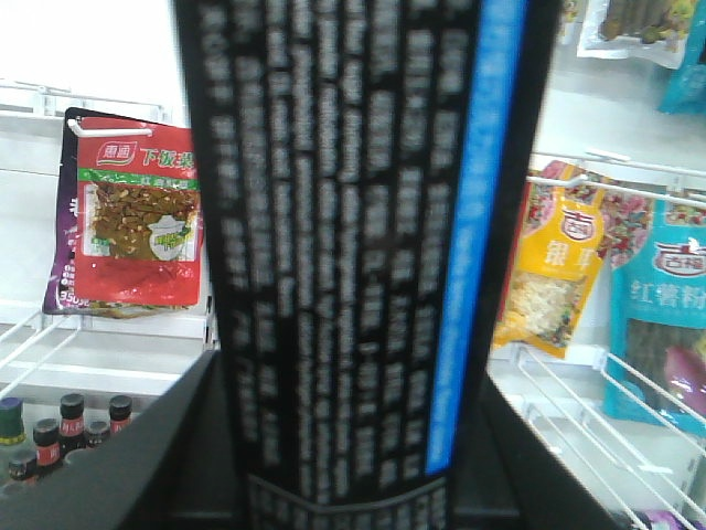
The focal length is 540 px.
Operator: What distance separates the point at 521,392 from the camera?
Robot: 89.4 centimetres from the camera.
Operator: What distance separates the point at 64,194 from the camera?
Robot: 64.2 centimetres from the camera.
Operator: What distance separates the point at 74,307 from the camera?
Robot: 68.2 centimetres from the camera.
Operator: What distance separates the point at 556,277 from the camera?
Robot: 76.2 centimetres from the camera.
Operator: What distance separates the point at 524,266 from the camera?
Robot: 74.7 centimetres from the camera.
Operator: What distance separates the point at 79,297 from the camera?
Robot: 67.7 centimetres from the camera.
